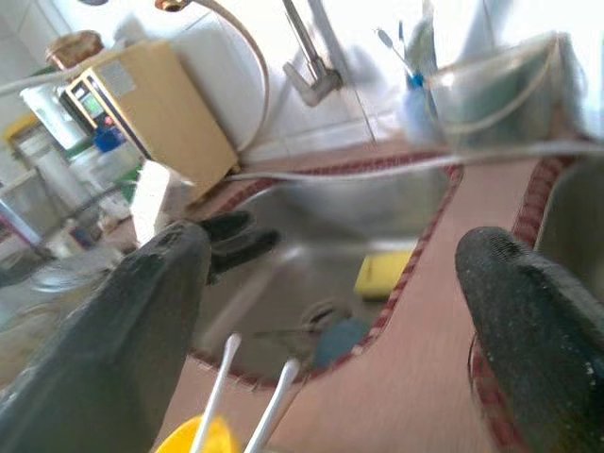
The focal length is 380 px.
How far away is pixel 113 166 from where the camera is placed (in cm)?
57.6

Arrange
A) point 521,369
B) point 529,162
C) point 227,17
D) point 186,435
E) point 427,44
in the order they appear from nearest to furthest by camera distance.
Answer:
point 521,369, point 186,435, point 529,162, point 427,44, point 227,17

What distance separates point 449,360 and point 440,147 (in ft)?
0.980

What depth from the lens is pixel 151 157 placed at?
64.3 centimetres

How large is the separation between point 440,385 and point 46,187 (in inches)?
38.99

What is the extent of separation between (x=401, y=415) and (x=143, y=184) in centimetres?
24.8

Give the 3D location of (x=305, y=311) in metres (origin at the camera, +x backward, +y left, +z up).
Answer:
(-0.601, -0.005, -0.141)

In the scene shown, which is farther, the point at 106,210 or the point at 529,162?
the point at 106,210

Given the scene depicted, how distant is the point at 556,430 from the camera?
0.209ft

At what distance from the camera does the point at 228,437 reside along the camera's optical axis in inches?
7.30

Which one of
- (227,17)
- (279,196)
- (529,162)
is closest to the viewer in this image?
(529,162)

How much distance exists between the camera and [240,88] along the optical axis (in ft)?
2.249

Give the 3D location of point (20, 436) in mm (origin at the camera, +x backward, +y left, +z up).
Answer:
(-45, 34, -26)

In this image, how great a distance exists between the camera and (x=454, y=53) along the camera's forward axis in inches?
17.60

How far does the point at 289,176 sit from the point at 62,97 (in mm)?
462

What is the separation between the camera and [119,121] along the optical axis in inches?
25.03

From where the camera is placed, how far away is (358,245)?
0.621 meters

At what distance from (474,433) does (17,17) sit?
1.281 m

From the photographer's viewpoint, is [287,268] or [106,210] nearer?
[287,268]

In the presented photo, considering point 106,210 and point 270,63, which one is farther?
point 106,210

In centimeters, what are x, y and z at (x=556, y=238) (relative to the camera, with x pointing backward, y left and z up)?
(-32.5, -22.0, -1.3)

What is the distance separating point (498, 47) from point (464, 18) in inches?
1.97

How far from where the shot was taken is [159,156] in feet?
2.129
